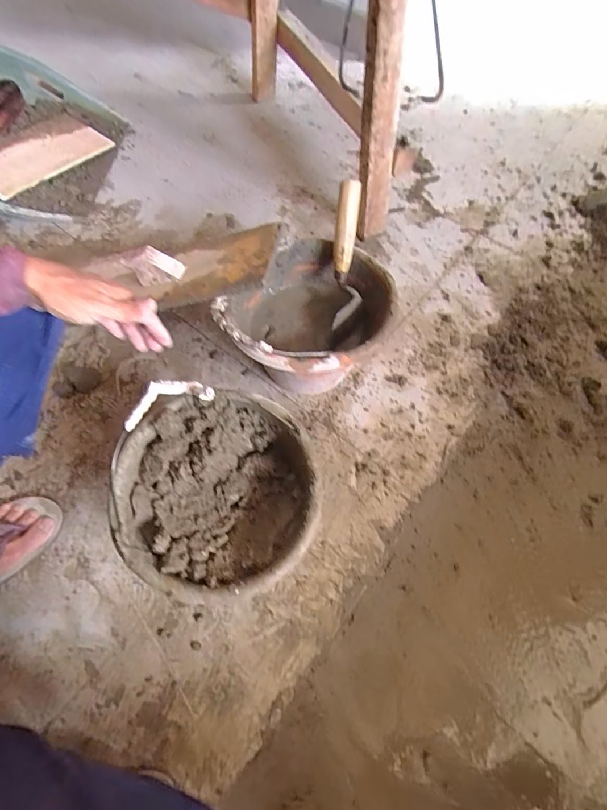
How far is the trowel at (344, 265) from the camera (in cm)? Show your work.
Opposite edges: (350, 179), (346, 322)
Real size ≈ 22.3 cm
Size in pixels = √((350 - 346)² + (322 - 179)²) = 143 px
Focal length ≈ 400 px
Distance = focal length · real size / size in pixels = 400 · 22.3 / 143 = 62.4 cm
